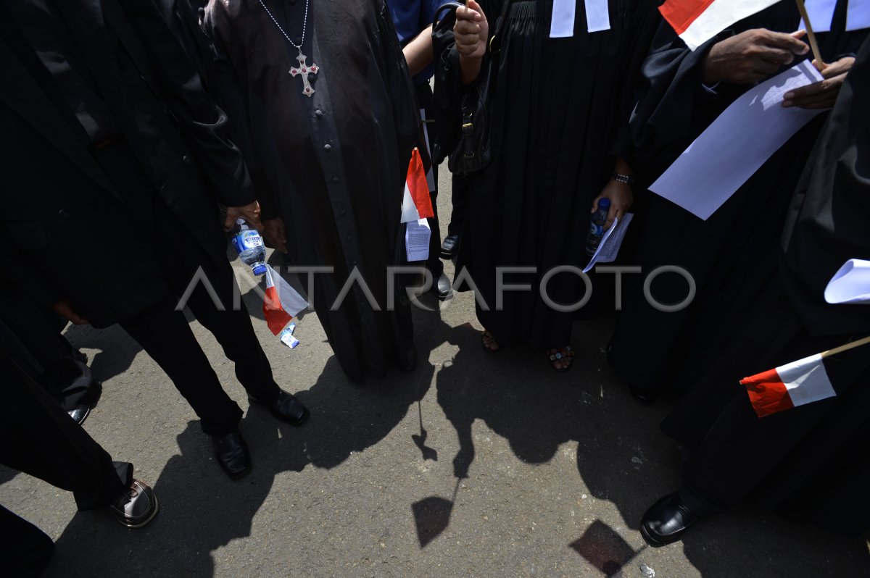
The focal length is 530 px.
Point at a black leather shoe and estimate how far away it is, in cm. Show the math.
Location: (286, 408)
Endpoints: (249, 395), (307, 417)
Size in pixels = sqrt((307 - 249)^2 + (417 - 395)^2) = 62 px
Physical size: about 18.5 cm
Depth = focal length * physical size / size in pixels = 530 * 18.5 / 62 = 158.1 cm
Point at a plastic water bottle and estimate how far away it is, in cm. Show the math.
Location: (597, 226)
Endpoints: (589, 256), (605, 198)
Size in pixels = sqrt((605 - 589)^2 + (256 - 198)^2) = 60 px
Physical size: about 15.0 cm
Depth = focal length * physical size / size in pixels = 530 * 15.0 / 60 = 132.5 cm
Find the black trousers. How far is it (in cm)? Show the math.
Location: (201, 303)
Endpoints: (117, 140), (238, 422)
Size in pixels = sqrt((238 - 117)^2 + (422 - 140)^2) = 307 px
Physical size: about 72.8 cm
Depth = focal length * physical size / size in pixels = 530 * 72.8 / 307 = 125.7 cm
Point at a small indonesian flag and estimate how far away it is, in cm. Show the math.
Location: (789, 386)
Endpoints: (749, 397), (826, 375)
Size in pixels = sqrt((826 - 749)^2 + (397 - 375)^2) = 80 px
Physical size: about 14.8 cm
Depth = focal length * physical size / size in pixels = 530 * 14.8 / 80 = 98.0 cm
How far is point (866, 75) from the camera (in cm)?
84.5
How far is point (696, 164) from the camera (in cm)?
107.1
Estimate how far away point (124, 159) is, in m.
1.05
